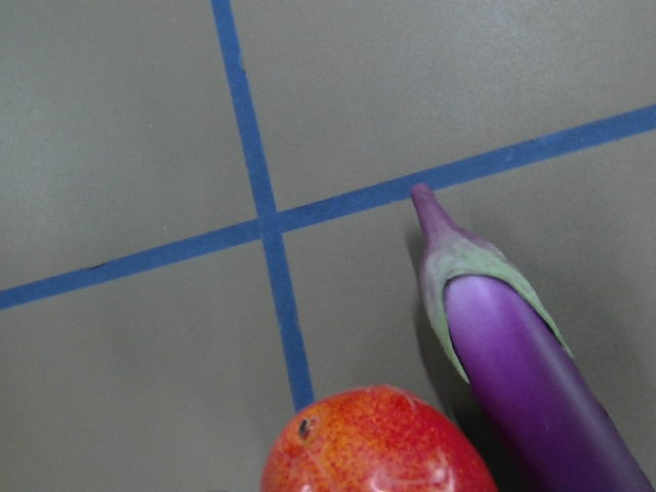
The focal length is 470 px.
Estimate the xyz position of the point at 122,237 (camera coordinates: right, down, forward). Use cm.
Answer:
(-10.5, -0.4, 24.0)

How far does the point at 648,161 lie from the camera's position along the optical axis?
0.188 metres

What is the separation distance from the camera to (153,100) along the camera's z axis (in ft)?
0.807

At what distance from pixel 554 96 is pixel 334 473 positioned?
0.171 meters

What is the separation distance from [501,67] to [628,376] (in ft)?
0.448

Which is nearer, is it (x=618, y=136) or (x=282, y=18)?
(x=618, y=136)

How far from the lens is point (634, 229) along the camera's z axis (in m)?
0.186

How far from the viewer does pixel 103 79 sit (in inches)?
10.05

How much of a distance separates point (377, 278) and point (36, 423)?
0.189m

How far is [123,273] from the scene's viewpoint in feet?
0.780

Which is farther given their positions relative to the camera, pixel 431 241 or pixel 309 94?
pixel 309 94

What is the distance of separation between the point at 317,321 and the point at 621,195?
0.445 ft

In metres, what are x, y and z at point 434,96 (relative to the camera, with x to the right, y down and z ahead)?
(0.047, -0.066, 0.211)

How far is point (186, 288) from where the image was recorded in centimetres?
22.9

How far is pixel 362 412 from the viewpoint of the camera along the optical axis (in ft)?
0.479

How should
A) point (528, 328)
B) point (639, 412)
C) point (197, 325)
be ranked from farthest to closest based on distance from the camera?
point (197, 325)
point (639, 412)
point (528, 328)

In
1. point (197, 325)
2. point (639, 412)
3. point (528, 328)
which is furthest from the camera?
point (197, 325)

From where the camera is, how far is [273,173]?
225mm

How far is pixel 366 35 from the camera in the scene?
223mm

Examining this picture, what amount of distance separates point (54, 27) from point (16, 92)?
0.043 metres

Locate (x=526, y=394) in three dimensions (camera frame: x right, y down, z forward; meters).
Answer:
(0.064, 0.049, 0.154)

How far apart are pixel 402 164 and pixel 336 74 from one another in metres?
0.055
